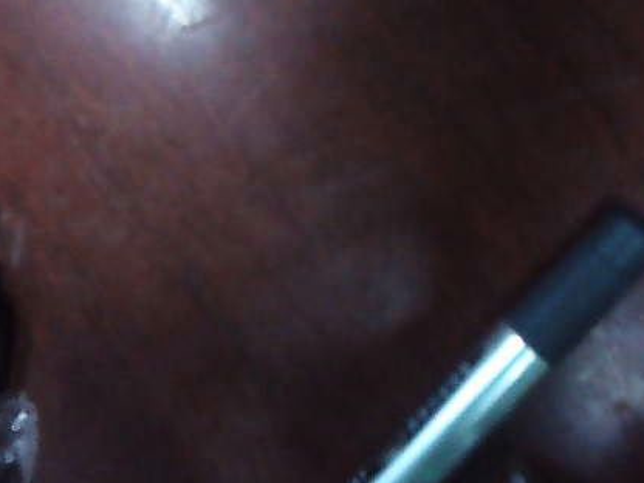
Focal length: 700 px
Depth-wise, of the banded pen at pixel x=472, y=412 and point x=0, y=274, the nearer is the banded pen at pixel x=472, y=412.
A straight line from the banded pen at pixel x=472, y=412 to point x=432, y=322 would be 15 mm long.
The photo places point x=429, y=308 at a depth of 106 mm.
